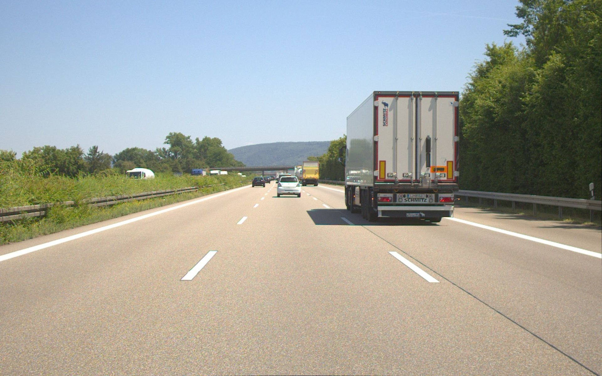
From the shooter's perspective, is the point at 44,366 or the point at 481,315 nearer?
the point at 44,366

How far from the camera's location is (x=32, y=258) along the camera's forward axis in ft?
63.3

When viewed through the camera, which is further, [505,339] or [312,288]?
[312,288]

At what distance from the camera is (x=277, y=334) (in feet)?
33.7

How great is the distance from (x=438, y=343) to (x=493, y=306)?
2868 millimetres

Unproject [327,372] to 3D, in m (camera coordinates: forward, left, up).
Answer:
(8.30, -0.22, -1.45)

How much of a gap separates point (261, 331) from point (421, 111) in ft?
71.2

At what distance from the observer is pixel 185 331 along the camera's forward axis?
410 inches

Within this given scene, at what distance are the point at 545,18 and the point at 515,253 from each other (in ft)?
108

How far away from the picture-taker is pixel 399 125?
31.4 m

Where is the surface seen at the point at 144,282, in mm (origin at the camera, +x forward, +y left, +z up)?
(15074, 2164, -1367)

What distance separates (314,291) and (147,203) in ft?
101

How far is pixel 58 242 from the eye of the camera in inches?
925

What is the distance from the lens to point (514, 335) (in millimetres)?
10276

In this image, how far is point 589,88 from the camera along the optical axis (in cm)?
4287

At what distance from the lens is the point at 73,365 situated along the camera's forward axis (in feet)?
27.9

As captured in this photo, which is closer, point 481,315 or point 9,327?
point 9,327

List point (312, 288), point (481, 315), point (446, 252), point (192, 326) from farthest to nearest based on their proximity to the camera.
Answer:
point (446, 252), point (312, 288), point (481, 315), point (192, 326)

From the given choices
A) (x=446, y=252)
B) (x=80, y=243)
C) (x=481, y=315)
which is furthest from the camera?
(x=80, y=243)

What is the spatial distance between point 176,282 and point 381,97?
1940 cm

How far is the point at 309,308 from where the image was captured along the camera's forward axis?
39.8ft

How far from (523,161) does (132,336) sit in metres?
47.9

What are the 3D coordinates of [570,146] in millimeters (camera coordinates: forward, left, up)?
(46832, -11830, 1646)
